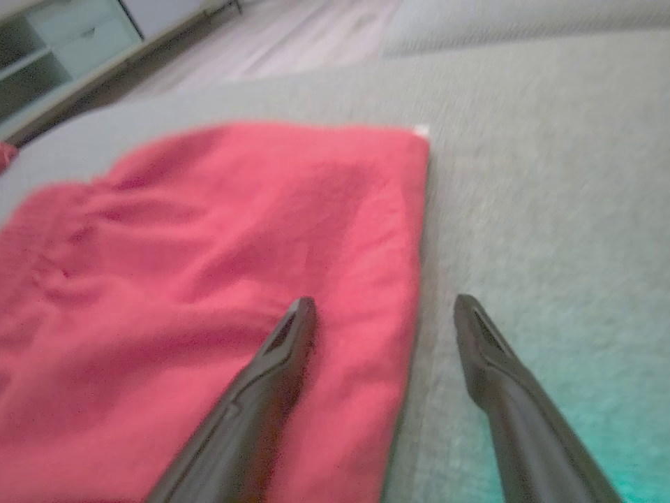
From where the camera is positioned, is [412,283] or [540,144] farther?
[540,144]

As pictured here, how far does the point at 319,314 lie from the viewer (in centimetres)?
10.4

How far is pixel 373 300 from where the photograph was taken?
0.322 feet

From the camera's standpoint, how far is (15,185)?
33.2 cm

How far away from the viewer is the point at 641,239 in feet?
0.317

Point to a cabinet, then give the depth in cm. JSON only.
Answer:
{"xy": [23, 77], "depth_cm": 176.2}

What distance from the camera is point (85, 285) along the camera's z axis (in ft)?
0.363

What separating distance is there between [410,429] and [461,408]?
0.049 ft

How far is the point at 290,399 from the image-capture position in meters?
0.084

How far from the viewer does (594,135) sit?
0.135 metres

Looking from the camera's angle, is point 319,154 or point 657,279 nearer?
point 657,279

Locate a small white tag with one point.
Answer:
(422, 131)

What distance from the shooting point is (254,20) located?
2443 millimetres

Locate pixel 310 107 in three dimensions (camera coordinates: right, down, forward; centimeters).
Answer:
(-1.6, -9.5, 24.1)

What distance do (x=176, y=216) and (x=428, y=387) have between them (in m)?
0.101

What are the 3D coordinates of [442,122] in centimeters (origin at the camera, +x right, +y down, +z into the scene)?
(5.5, -6.5, 17.5)

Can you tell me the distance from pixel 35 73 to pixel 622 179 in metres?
2.404

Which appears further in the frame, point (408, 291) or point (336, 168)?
point (336, 168)

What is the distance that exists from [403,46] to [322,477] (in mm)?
488
